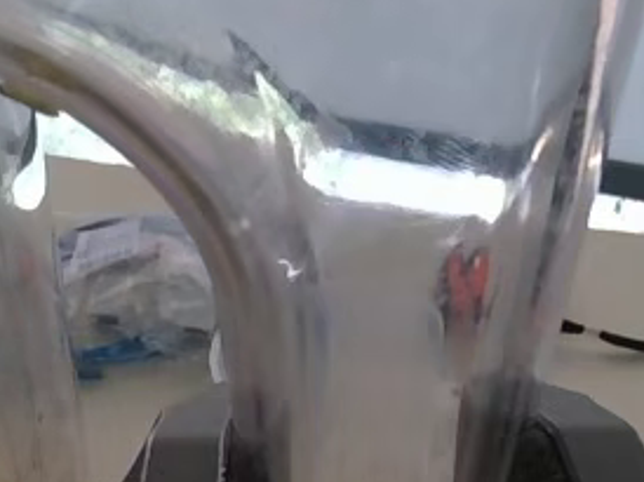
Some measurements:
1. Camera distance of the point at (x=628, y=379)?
19 inches.
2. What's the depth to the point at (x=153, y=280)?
19 inches.
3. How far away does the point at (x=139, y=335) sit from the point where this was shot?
19 inches.
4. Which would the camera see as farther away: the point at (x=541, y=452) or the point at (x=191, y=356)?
The point at (x=191, y=356).
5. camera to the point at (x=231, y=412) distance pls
3 inches.
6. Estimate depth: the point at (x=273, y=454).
3 inches.
